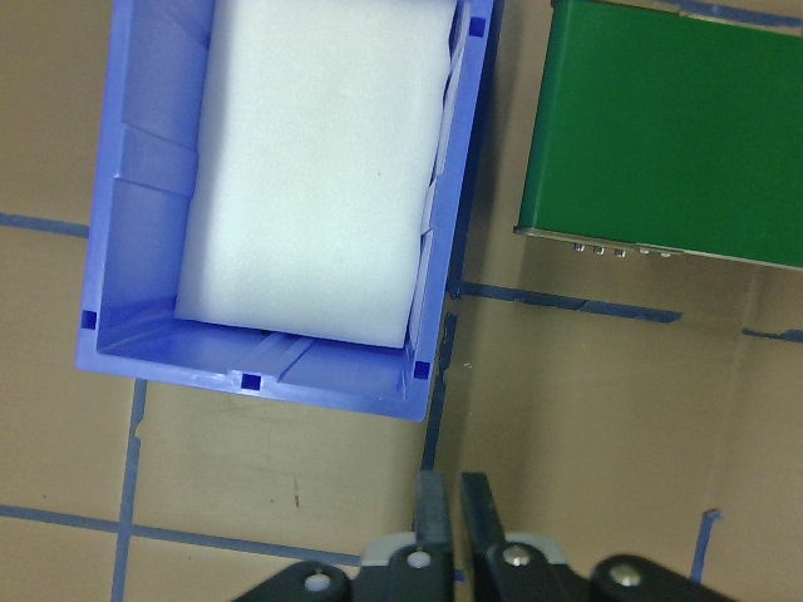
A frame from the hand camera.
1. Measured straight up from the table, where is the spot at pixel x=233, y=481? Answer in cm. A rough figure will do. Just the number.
0
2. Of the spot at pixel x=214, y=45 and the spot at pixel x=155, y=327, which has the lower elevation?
spot at pixel x=214, y=45
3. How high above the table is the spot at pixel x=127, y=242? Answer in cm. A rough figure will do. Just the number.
12
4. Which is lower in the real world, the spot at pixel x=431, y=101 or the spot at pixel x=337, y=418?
spot at pixel x=337, y=418
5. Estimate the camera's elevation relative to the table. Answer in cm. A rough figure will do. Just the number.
46
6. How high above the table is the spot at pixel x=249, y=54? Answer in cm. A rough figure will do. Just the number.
3
